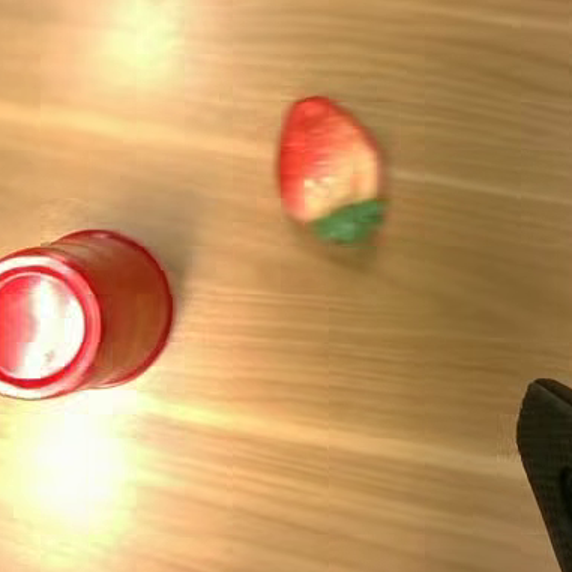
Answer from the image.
**Question:** Judging by the image, how wide do you think the strawberry is?
**Answer:** 5.9cm.

**Question:** What's the distance to the strawberry from the camera position?
**Answer:** 30.9cm.

